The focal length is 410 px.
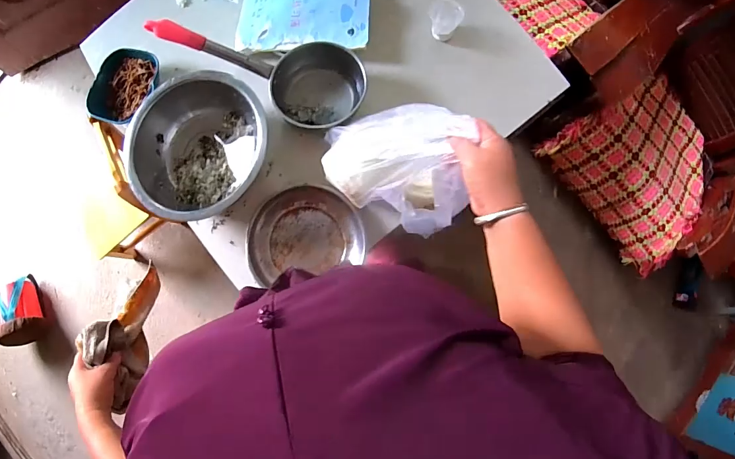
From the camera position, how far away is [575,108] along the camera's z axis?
1.106 m

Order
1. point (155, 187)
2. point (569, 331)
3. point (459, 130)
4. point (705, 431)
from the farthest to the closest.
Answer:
point (705, 431) → point (155, 187) → point (459, 130) → point (569, 331)

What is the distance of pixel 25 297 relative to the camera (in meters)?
1.030

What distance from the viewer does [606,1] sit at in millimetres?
1238

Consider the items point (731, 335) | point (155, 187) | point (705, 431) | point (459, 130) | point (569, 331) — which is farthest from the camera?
point (731, 335)

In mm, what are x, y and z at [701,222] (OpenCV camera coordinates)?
(1141, -41, 1052)

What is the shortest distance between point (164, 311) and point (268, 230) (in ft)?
2.780

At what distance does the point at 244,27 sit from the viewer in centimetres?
69.7

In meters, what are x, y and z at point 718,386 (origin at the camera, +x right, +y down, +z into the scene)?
(1.742, 0.763, 1.340)

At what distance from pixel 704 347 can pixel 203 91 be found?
2.240m

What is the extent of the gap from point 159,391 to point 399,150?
1.293ft

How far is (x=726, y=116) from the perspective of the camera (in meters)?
1.065

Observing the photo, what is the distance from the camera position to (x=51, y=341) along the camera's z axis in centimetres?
115.5

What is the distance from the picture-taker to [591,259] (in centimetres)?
137.4

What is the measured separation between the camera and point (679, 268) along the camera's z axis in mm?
1394

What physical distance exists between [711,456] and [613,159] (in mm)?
1360

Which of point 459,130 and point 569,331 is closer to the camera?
point 569,331

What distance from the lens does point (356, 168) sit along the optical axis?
1.908 feet

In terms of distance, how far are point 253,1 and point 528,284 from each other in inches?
28.16

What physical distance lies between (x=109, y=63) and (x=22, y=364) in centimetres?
134.0

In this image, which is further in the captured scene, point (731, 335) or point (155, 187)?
point (731, 335)

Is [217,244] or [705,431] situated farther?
[705,431]

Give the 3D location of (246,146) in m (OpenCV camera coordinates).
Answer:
(-0.201, -0.137, 0.644)
